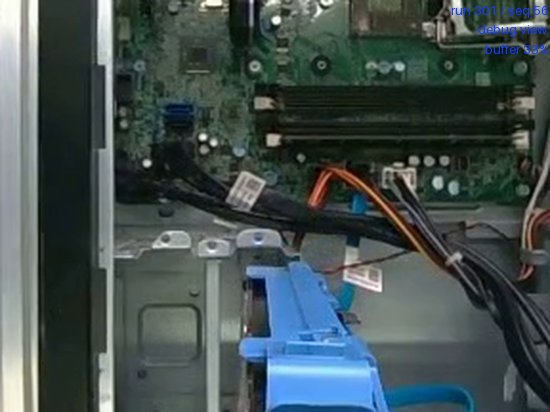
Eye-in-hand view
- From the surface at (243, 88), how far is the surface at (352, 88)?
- 6.3 centimetres
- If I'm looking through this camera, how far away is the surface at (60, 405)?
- Estimated at 27.6 centimetres.
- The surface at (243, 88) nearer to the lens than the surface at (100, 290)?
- no
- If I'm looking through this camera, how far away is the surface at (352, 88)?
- Somewhere near 43.7 centimetres.
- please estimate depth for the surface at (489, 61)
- The depth is 44.8 centimetres.
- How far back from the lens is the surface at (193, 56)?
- That's 43.5 centimetres.
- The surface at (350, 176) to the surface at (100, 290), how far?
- About 16.8 centimetres apart.
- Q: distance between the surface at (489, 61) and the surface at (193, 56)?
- It comes to 17.4 centimetres.
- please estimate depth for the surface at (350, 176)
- Estimated at 40.4 centimetres.
